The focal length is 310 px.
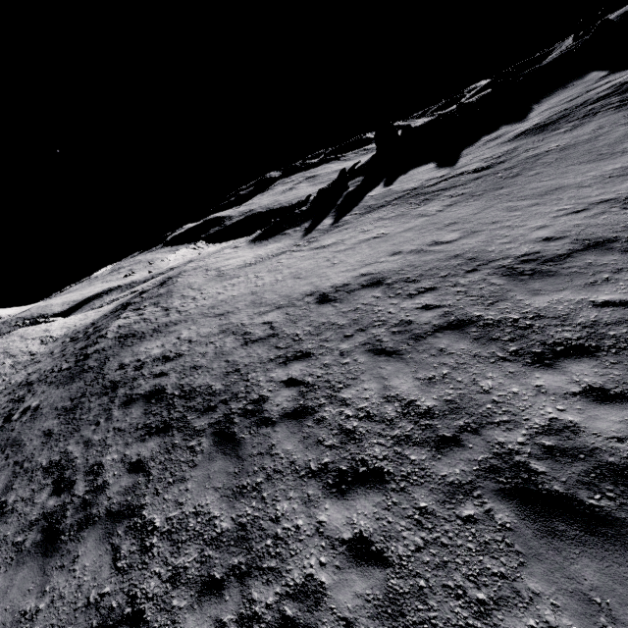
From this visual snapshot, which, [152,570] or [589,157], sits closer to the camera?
[152,570]

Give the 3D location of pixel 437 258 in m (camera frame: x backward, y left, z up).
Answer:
(-10.78, -4.23, 1.90)

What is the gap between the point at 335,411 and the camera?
6.49 meters

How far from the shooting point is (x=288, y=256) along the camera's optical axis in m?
20.1

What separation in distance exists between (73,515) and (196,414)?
3.13 metres

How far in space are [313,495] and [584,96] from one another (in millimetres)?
31851

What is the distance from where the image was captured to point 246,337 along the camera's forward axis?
36.6ft

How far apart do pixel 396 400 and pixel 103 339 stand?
17708 millimetres

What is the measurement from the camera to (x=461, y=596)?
11.5 ft

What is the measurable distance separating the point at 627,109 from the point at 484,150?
8.27 metres

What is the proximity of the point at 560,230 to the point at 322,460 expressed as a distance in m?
9.23

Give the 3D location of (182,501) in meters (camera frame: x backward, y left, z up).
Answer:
(-6.05, 2.54, -3.62)

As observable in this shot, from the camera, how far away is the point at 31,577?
5910mm

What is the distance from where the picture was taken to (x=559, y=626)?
10.0 feet

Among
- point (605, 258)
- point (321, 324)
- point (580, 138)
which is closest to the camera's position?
point (605, 258)

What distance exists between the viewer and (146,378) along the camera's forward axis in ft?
37.0

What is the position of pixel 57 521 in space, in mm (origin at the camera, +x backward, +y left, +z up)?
(-6902, 5641, -4562)

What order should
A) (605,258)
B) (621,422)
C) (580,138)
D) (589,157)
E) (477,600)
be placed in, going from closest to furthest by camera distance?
(477,600), (621,422), (605,258), (589,157), (580,138)

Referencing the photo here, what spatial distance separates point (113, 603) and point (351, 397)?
16.8 ft

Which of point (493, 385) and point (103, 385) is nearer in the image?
point (493, 385)

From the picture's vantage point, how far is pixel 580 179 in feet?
38.8

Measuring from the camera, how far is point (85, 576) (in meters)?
5.50

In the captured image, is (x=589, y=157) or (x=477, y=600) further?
(x=589, y=157)
